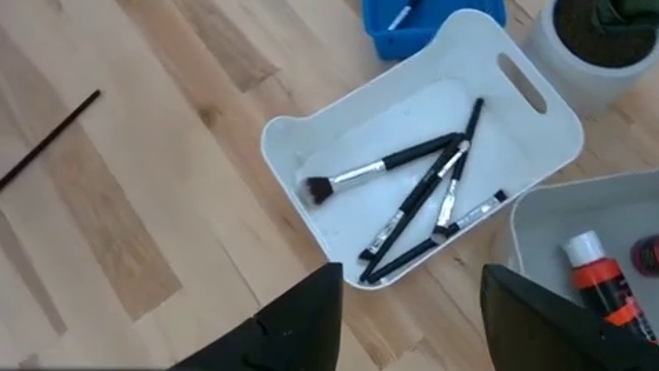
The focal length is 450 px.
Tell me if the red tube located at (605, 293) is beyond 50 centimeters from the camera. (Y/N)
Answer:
N
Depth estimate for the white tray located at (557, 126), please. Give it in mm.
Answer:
I'd say 314 millimeters.
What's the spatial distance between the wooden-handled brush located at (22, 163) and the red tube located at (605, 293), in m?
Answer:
Roughly 0.486 meters in a straight line.
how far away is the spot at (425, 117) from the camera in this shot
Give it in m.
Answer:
About 0.389 meters from the camera.
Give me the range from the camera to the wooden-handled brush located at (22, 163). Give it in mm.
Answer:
Depth: 411 millimeters.
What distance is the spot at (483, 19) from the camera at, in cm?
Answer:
32.7 centimeters or so.
